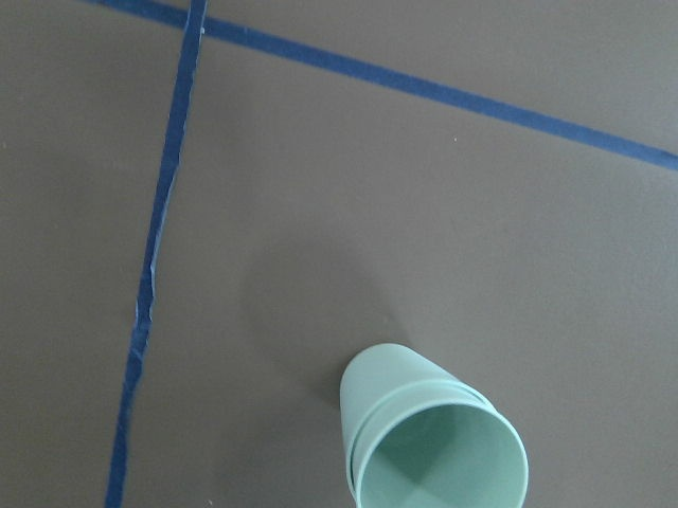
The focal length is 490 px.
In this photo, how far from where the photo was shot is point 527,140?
294mm

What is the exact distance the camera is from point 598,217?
1.008 ft

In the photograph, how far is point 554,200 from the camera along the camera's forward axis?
0.302 metres

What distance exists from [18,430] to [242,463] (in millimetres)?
125

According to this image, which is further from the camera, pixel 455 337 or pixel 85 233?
pixel 455 337

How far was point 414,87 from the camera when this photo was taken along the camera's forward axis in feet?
0.919

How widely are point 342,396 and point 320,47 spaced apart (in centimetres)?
19.2

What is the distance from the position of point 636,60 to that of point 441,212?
0.500 ft

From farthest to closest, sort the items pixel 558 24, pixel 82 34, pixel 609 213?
pixel 609 213 > pixel 558 24 > pixel 82 34

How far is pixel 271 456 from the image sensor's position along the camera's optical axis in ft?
0.966

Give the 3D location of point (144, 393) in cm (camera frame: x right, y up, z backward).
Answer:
(-11.1, -7.8, -27.9)

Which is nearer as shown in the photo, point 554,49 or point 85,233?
point 85,233

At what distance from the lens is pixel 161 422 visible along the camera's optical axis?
11.14 inches

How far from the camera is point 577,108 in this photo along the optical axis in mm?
297

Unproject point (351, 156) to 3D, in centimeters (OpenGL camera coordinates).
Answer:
(0.7, 5.7, -28.0)

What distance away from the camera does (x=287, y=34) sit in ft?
0.874

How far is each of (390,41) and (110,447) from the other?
0.916ft

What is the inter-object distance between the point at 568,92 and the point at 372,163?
0.127 m

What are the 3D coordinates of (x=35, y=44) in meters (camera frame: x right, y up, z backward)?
(-0.155, 0.108, -0.249)

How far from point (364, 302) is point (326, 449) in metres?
0.093

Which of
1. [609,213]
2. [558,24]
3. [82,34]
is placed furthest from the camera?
[609,213]

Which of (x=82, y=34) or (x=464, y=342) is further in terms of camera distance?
(x=464, y=342)

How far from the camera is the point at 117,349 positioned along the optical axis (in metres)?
0.275
